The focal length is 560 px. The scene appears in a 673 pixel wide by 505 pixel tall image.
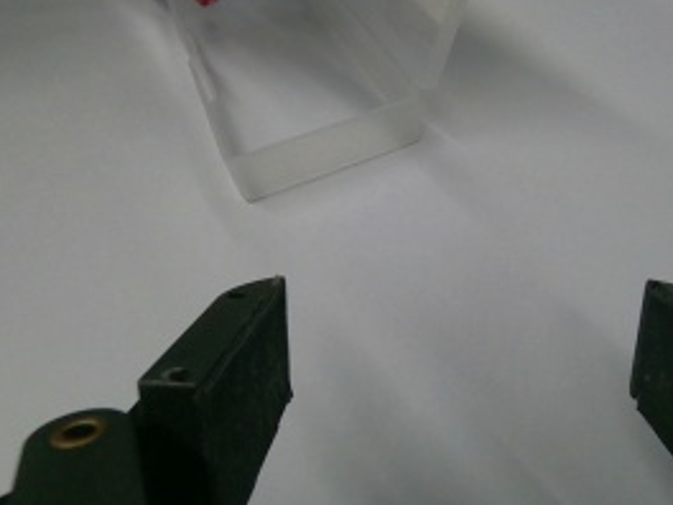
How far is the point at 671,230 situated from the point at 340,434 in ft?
0.382

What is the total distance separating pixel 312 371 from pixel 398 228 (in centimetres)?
5.5

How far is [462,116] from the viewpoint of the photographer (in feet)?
0.688

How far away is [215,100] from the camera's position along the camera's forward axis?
241mm

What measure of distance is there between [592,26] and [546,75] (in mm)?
41

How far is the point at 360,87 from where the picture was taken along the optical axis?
0.231m

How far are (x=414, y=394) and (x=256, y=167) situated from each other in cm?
9.5

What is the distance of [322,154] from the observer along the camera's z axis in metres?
0.197

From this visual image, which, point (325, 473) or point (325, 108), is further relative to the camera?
point (325, 108)

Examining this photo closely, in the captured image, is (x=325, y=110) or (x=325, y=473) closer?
(x=325, y=473)

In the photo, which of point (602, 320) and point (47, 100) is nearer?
point (602, 320)

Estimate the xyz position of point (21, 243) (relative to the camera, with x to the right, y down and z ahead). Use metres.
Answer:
(-0.110, -0.003, 0.211)

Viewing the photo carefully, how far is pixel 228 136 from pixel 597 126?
141 mm

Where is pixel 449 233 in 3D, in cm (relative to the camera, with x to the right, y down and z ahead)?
(3.7, -0.6, 17.4)

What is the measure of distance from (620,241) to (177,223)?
14.7 centimetres

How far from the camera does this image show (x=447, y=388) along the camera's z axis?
0.141 meters

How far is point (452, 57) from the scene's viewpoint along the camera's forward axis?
236 millimetres

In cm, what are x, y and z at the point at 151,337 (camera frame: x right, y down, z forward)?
(-5.4, 2.6, 17.1)

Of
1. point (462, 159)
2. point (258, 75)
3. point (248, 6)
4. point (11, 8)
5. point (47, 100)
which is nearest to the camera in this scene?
point (462, 159)

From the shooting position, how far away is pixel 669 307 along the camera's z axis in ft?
0.276

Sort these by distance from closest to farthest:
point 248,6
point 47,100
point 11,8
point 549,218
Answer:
point 549,218
point 47,100
point 248,6
point 11,8

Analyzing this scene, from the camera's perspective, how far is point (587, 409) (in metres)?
0.130

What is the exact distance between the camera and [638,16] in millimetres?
233
